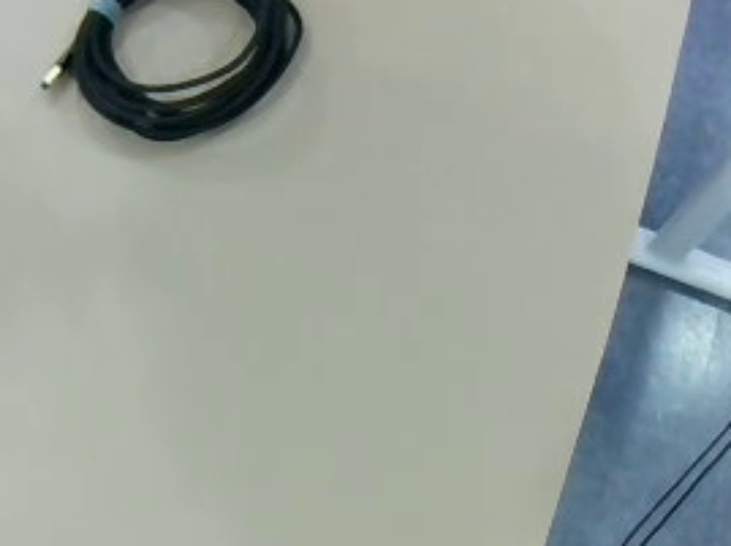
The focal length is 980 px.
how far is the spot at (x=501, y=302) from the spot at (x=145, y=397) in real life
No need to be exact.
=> 19 cm or so.
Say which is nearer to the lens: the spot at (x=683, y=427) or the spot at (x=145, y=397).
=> Should be the spot at (x=145, y=397).
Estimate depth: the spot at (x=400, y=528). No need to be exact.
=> About 47 cm.
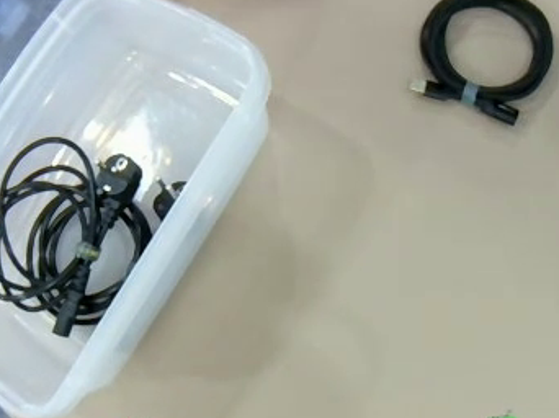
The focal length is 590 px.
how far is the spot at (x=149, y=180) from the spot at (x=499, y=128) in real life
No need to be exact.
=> 32 cm or so.
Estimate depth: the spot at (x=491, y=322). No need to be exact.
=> About 46 cm.
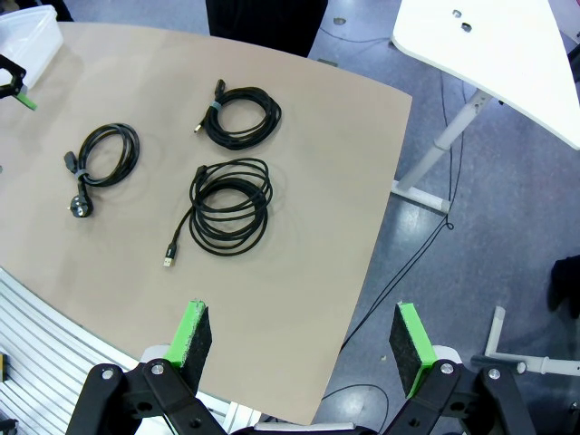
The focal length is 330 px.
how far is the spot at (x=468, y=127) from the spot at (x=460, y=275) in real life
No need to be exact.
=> 85 cm or so.
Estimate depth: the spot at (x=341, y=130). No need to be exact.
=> About 54 cm.
